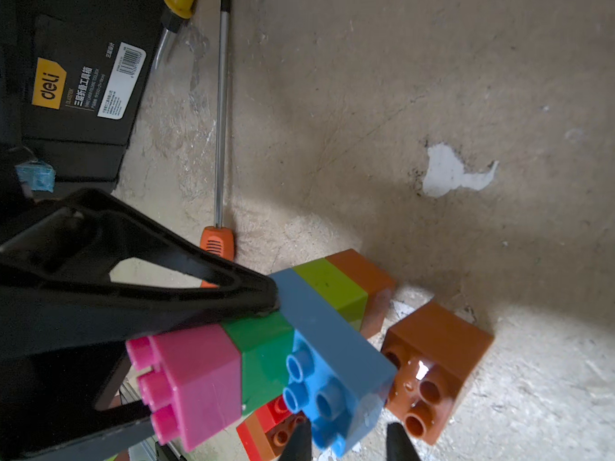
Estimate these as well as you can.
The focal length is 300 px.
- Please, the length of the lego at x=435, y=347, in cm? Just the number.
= 4.6
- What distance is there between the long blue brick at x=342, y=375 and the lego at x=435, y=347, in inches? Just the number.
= 1.5
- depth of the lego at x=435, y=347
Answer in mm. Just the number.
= 112
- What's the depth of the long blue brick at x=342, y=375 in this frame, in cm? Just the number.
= 9.5
